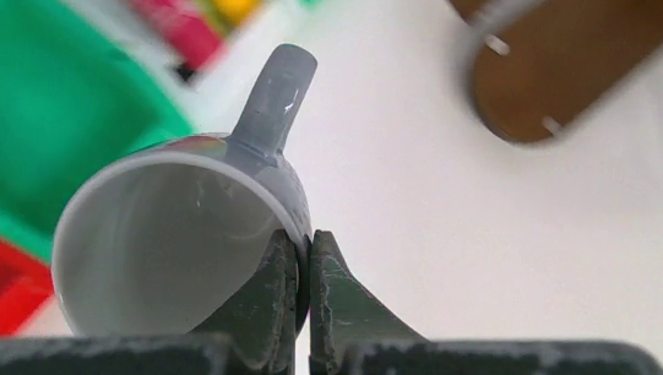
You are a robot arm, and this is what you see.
From the camera's point of view, is point x=72, y=204 more than 8 inches away? no
From the camera's point of view, is point x=482, y=310 more than 40 inches away? no
From the camera's point of view, is point x=582, y=316 more than 10 inches away? yes
From the camera's point of view, is point x=441, y=227 more than 7.3 inches away? yes
